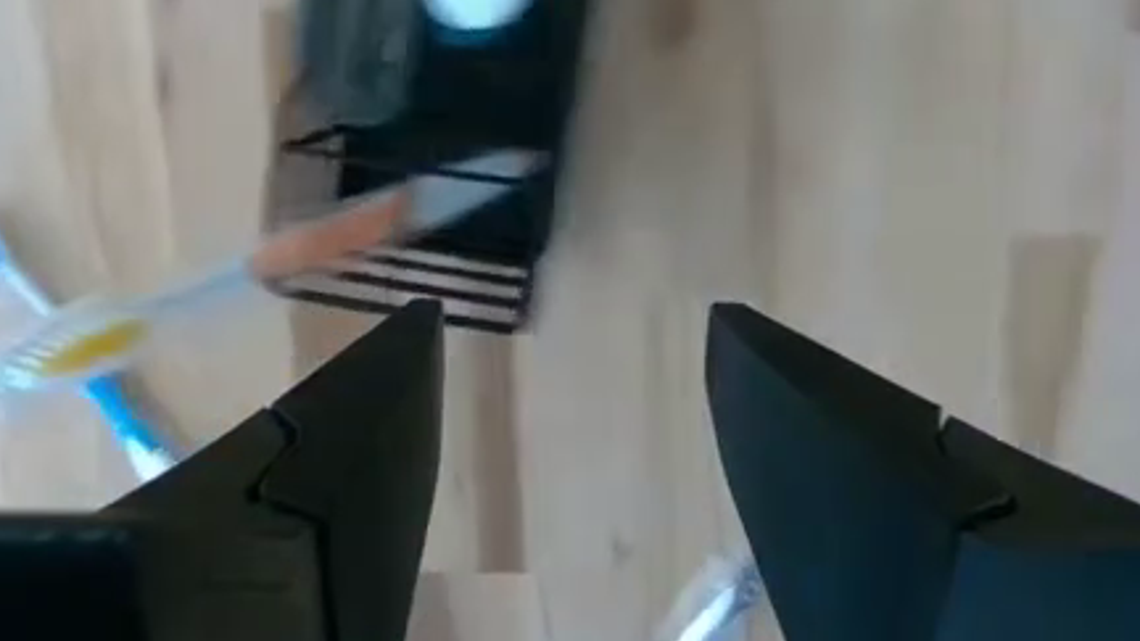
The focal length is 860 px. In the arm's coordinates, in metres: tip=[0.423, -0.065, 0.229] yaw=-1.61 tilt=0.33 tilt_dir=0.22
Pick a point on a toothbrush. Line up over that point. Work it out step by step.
Toothbrush: pixel (101, 338)
Spot straight below the gripper: (575, 236)
Error right in the image: about -0.102 m
Error up in the image: about -0.011 m
Image right, in the arm's axes = (cos(yaw), sin(yaw)) = (cos(-1.61), sin(-1.61)) = (-0.039, -0.999)
Image up, in the arm's axes = (-sin(yaw), cos(yaw)) = (0.999, -0.039)
Move = error right * image right + error up * image up = -0.102 * (-0.039, -0.999) + (-0.011) * (0.999, -0.039) = (-0.007, 0.102) m
Goal = tip + move = (0.423, -0.065) + (-0.007, 0.102) = (0.416, 0.037) m
Length of the move = sqrt((-0.007)^2 + 0.102^2) = 0.102 m
Lined up before moving (within 0.02 m)? 0.102 >= 0.02, so no
